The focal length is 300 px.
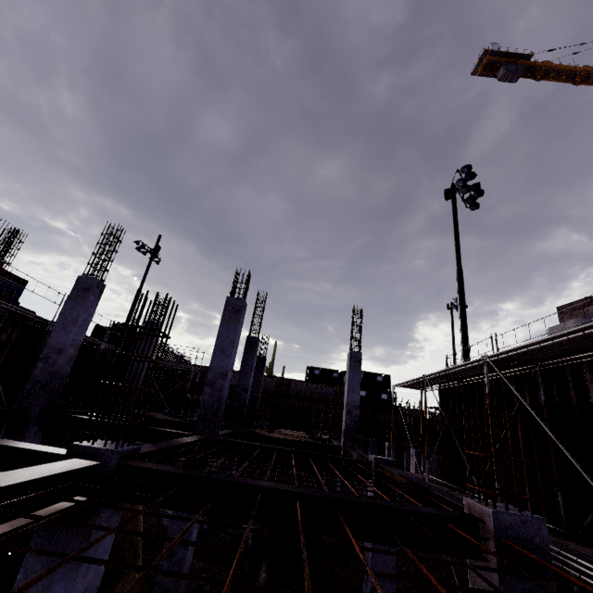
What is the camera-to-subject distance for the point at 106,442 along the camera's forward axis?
3.62 metres

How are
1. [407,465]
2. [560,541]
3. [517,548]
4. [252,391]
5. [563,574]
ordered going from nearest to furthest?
[563,574] < [517,548] < [560,541] < [252,391] < [407,465]

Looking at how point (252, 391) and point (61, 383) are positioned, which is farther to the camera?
point (252, 391)

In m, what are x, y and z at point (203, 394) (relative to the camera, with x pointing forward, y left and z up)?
(8.52, 2.67, -2.81)

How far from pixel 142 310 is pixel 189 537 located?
644 centimetres

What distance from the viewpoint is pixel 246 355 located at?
13.9 metres

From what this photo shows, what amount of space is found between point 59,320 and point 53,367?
1470 millimetres

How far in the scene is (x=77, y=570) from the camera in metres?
3.11

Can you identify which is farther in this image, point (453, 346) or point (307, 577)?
point (453, 346)

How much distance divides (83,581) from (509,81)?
59991 mm

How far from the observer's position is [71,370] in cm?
1730

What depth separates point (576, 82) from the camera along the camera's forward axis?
1661 inches

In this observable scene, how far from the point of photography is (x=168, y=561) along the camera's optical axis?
7.07m

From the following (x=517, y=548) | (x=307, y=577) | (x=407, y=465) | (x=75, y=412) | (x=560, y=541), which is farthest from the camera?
(x=407, y=465)

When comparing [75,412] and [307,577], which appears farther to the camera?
[75,412]

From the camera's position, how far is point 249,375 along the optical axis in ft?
44.6

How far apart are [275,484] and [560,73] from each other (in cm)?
6285

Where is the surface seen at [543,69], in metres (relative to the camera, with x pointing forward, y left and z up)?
(41.38, -34.46, 31.61)

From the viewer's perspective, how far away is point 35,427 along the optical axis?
828 centimetres

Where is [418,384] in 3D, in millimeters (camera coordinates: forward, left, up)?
(14438, -5933, -4264)

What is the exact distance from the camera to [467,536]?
3.19m

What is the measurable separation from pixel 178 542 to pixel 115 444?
7.65ft

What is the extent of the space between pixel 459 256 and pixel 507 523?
1461 cm
